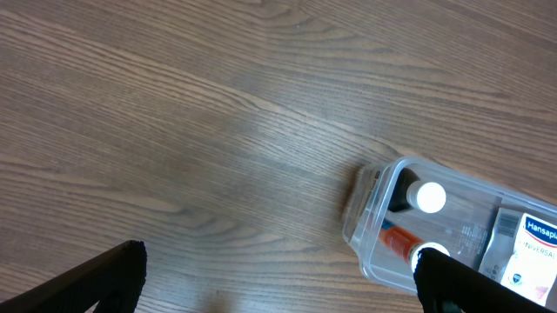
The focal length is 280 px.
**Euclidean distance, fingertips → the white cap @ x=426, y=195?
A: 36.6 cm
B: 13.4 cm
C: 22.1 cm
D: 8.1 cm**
C: 22.1 cm

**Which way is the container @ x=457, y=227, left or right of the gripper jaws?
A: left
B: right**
B: right

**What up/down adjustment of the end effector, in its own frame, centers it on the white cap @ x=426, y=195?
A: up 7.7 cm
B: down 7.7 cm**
B: down 7.7 cm

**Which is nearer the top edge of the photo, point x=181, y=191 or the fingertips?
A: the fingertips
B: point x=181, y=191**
B: point x=181, y=191

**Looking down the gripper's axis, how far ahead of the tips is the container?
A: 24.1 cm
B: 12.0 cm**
A: 24.1 cm

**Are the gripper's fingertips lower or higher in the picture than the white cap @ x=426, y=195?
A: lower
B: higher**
A: lower

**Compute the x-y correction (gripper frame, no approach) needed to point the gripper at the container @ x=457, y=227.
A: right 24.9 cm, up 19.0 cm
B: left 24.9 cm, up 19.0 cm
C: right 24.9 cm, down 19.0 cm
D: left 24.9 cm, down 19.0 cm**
C: right 24.9 cm, down 19.0 cm

